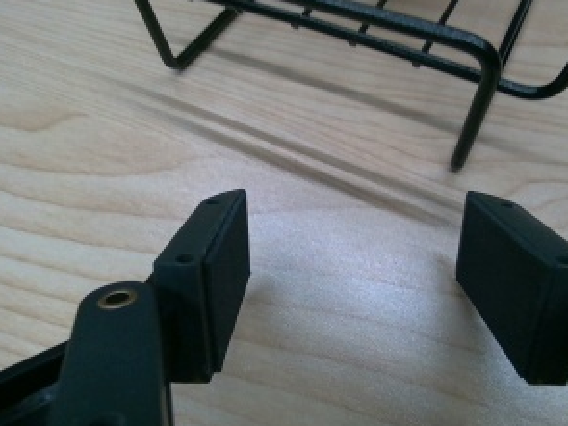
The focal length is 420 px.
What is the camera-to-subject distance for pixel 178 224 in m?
0.125

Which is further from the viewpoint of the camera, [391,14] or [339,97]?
[339,97]

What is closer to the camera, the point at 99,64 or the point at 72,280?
the point at 72,280

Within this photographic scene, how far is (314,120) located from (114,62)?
85mm

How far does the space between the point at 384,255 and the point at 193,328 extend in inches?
2.27

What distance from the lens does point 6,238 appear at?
13.0 cm

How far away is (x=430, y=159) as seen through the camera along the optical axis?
0.126 metres

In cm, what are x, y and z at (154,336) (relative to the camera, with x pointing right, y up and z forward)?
(-1.8, -1.7, 6.1)

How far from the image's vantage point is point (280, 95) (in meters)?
0.147

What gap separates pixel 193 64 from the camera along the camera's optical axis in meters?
0.161

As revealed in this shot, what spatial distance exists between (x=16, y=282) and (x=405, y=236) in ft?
0.356

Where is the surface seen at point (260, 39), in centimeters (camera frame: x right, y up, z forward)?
(-0.9, 6.8, 16.4)

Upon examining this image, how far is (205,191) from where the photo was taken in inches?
5.12

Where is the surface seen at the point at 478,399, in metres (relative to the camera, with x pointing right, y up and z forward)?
(0.044, -0.042, 0.091)

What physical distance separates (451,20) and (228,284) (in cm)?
14.1

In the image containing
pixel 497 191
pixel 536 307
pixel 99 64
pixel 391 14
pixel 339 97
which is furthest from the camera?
pixel 99 64

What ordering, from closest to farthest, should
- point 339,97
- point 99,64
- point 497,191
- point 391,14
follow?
point 391,14
point 497,191
point 339,97
point 99,64

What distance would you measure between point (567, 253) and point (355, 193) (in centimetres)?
6.3

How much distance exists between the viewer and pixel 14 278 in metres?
0.123

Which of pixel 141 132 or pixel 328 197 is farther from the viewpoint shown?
pixel 141 132

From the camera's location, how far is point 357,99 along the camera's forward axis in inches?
5.59

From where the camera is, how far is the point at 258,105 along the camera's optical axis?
146 millimetres

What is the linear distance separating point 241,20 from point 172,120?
0.188 ft
